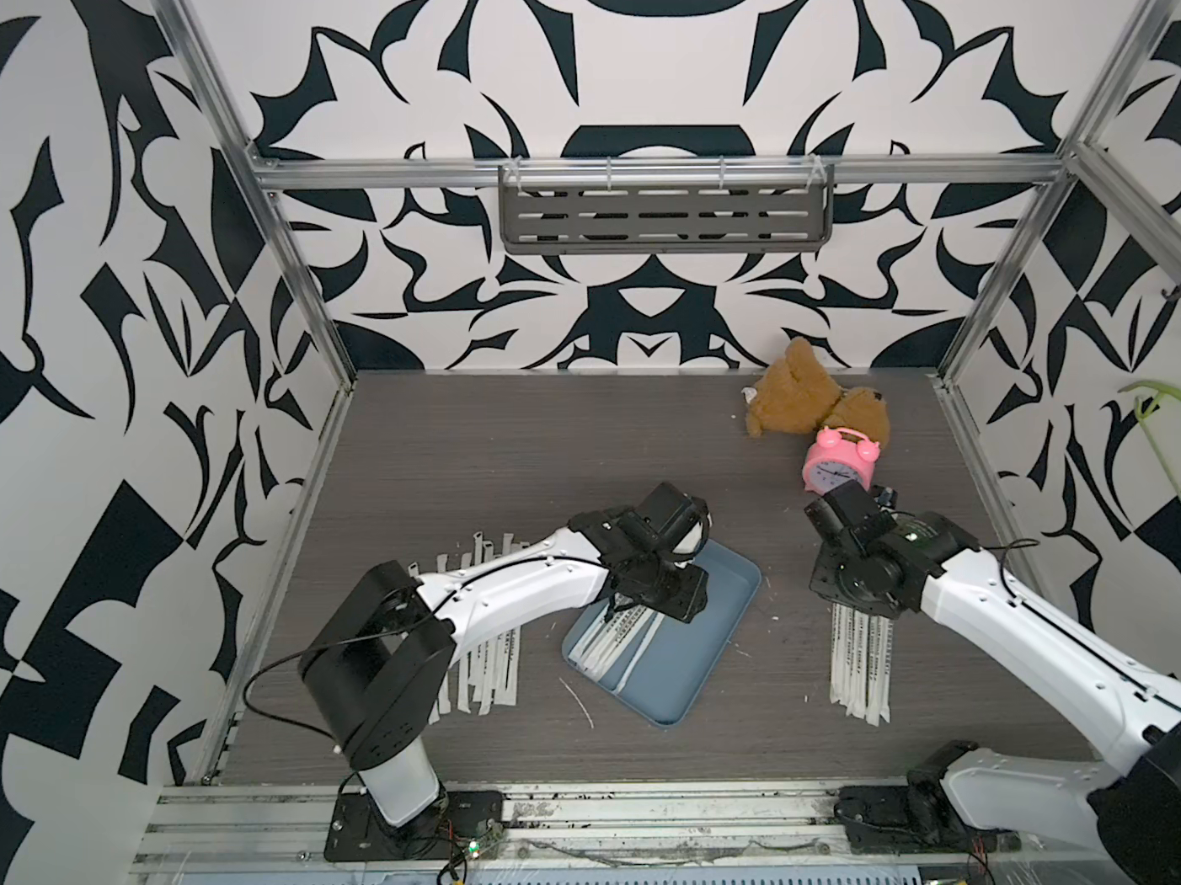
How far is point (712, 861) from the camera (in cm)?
73.7
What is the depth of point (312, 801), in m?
0.783
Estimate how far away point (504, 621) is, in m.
0.524
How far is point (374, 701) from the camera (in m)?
0.450
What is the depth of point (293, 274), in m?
1.062
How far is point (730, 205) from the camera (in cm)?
99.9
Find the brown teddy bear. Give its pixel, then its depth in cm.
(798, 395), 107.6 cm
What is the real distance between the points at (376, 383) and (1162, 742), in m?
1.217
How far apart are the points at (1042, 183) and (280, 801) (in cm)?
135.3
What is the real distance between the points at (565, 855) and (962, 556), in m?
0.554
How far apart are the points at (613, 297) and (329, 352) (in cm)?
53.8
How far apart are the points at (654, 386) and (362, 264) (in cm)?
56.1
